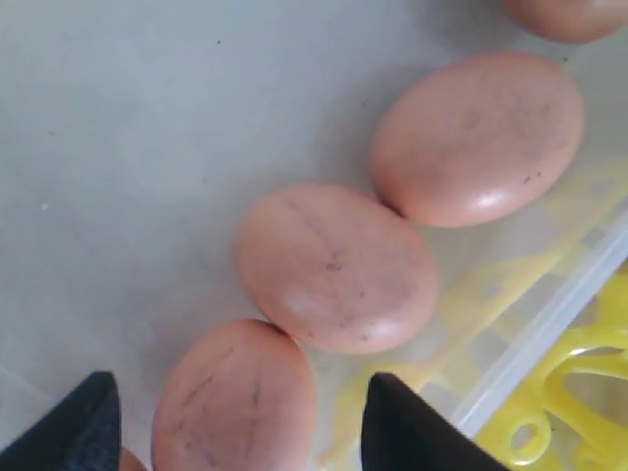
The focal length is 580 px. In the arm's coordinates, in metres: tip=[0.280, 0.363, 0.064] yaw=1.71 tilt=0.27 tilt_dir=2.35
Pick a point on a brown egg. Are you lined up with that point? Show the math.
Brown egg: pixel (235, 413)
Going straight down, the gripper lands at: (222, 367)
Offset right in the picture ≈ 0.002 m
Offset up in the picture ≈ -0.009 m
Picture right, in the arm's axes = (cos(yaw), sin(yaw)) = (cos(1.71), sin(1.71)) = (-0.139, 0.990)
Picture up, in the arm's axes = (-sin(yaw), cos(yaw)) = (-0.990, -0.139)
Move = offset right × picture right + offset up × picture up = 0.002 × (-0.139, 0.990) + (-0.009) × (-0.990, -0.139) = (0.009, 0.003) m
New position = tip + move = (0.280, 0.363) + (0.009, 0.003) = (0.289, 0.366) m
Distance to move = √(0.009² + 0.003²) = 0.009 m
Lined up (within 0.02 m)? 0.009 < 0.02, so yes
